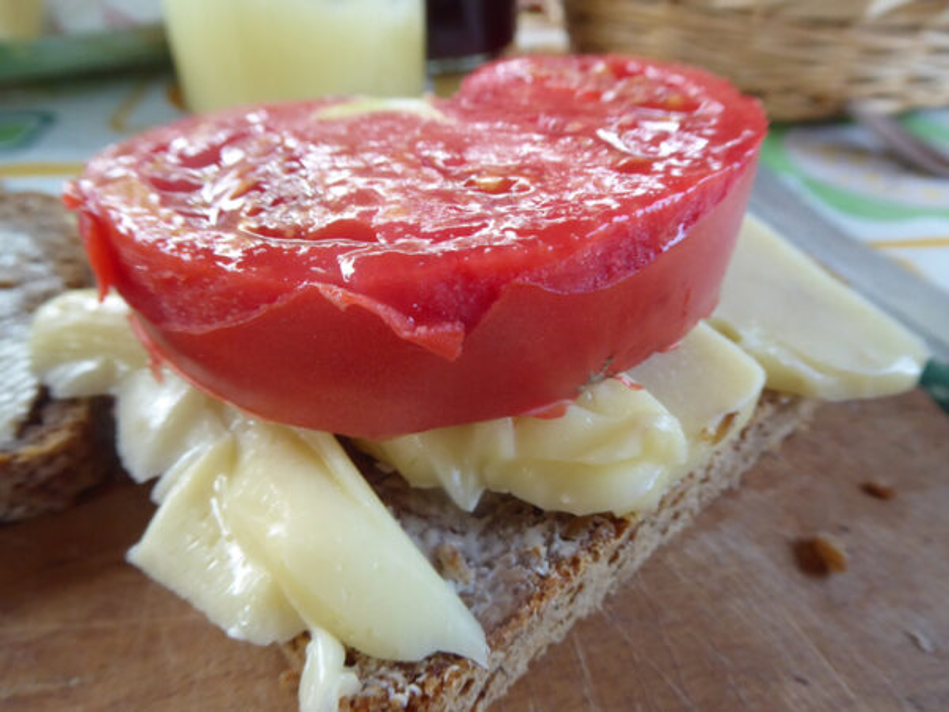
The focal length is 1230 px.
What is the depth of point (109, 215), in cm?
15.1
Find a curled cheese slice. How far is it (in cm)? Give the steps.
Pixel: (597, 435)
Edges: (413, 483), (758, 391)
Apparent size = sqrt((758 - 413)^2 + (483 - 391)^2) = 357 px
Physical size ≈ 4.6 cm
Depth = focal length * physical size / apparent size = 1230 * 4.6 / 357 = 15.8 cm
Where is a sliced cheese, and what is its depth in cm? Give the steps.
Pixel: (255, 511)
Edges: (37, 318), (483, 660)
Apparent size = sqrt((483 - 37)^2 + (660 - 318)^2) = 562 px
Physical size ≈ 7.1 cm
Depth = focal length * physical size / apparent size = 1230 * 7.1 / 562 = 15.5 cm
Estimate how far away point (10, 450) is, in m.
0.175
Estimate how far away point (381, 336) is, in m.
0.140
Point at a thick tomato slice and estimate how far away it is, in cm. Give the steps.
Pixel: (427, 238)
Edges: (100, 280), (745, 200)
Apparent size = sqrt((745 - 100)^2 + (280 - 200)^2) = 650 px
Physical size ≈ 7.9 cm
Depth = focal length * physical size / apparent size = 1230 * 7.9 / 650 = 14.9 cm
